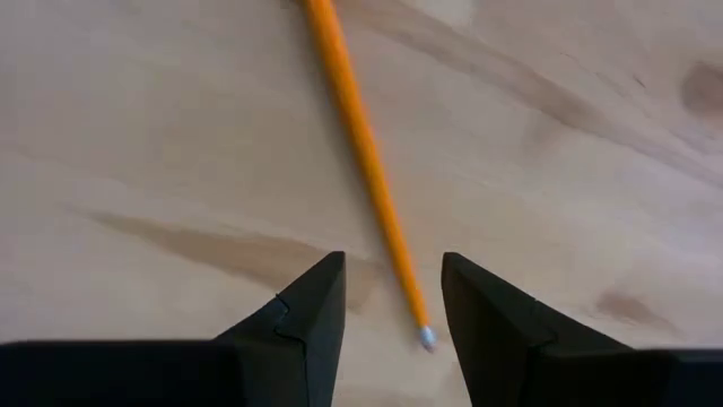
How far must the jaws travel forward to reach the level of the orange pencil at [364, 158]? It's 3.8 cm.
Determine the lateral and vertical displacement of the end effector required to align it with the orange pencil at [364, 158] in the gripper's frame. 1.0 cm to the left and 2.5 cm up to line up with the orange pencil at [364, 158].
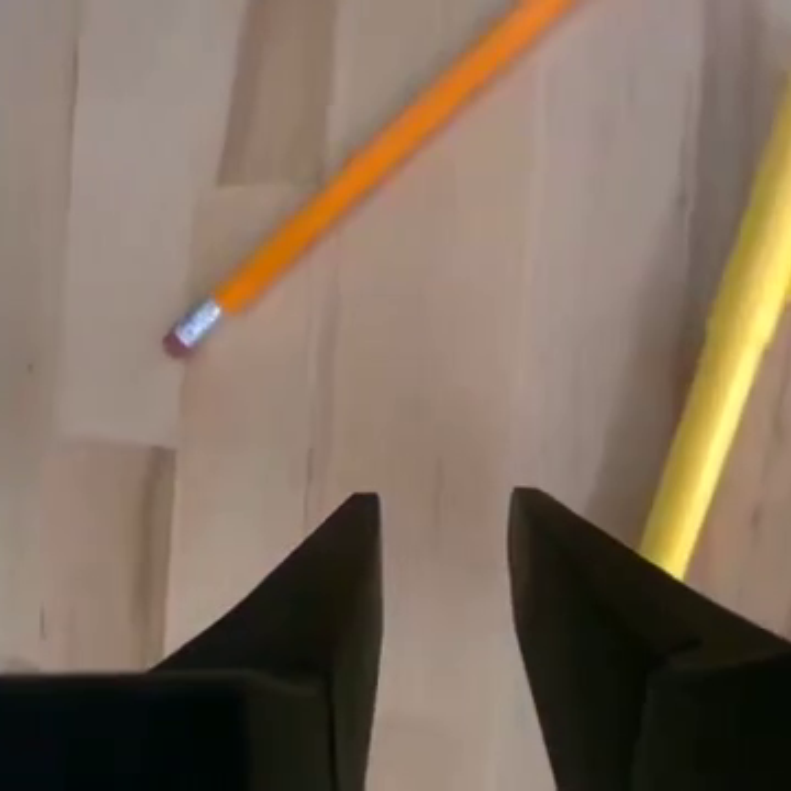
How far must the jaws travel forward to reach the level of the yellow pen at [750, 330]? It's 3.2 cm.
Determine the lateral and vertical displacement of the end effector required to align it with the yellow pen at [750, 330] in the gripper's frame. 6.0 cm to the right and 2.1 cm up to line up with the yellow pen at [750, 330].
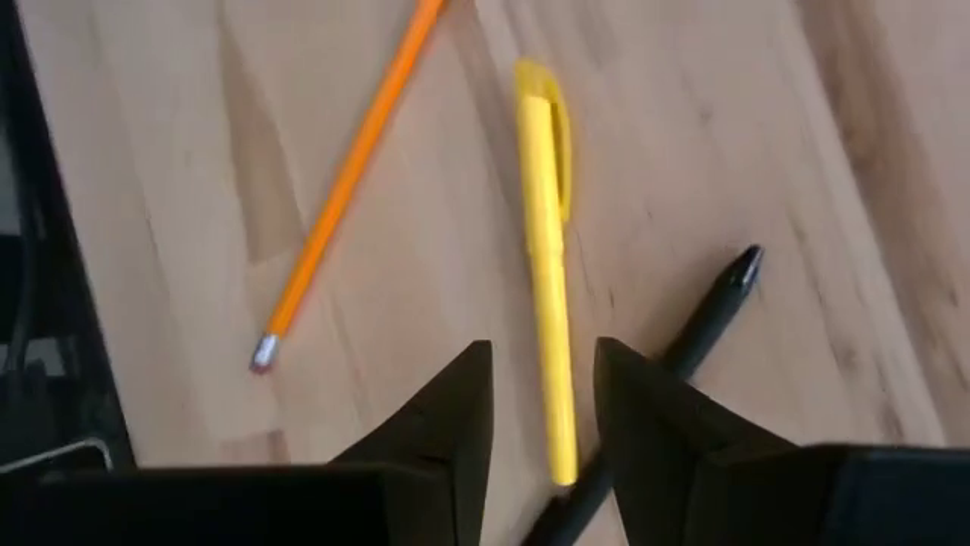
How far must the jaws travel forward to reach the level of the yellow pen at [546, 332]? It's 4.5 cm.
